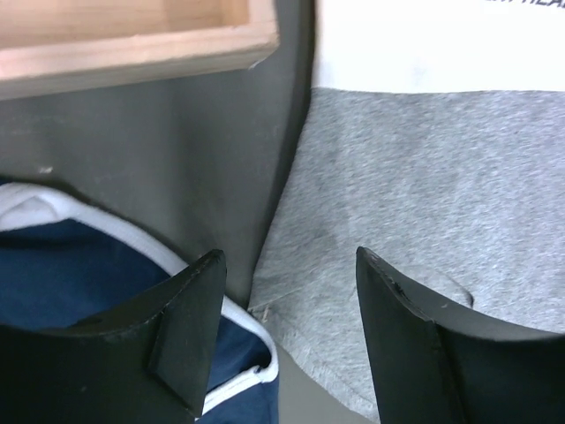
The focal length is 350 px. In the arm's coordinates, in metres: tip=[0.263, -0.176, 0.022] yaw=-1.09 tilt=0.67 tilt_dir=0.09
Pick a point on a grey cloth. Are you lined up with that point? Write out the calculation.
Grey cloth: pixel (446, 183)
Going straight down, the gripper lands at: (282, 248)
Offset right in the image ≈ 0.085 m
Offset up in the image ≈ 0.027 m
Image right, in the arm's axes = (cos(yaw), sin(yaw)) = (cos(-1.09), sin(-1.09)) = (0.462, -0.887)
Image up, in the arm's axes = (-sin(yaw), cos(yaw)) = (0.887, 0.462)
Move = offset right * image right + offset up * image up = 0.085 * (0.462, -0.887) + 0.027 * (0.887, 0.462) = (0.063, -0.063) m
New position = tip + move = (0.263, -0.176) + (0.063, -0.063) = (0.326, -0.239) m
Length of the move = sqrt(0.063^2 + (-0.063)^2) = 0.089 m
Lined up (within 0.02 m)? 0.089 >= 0.02, so no
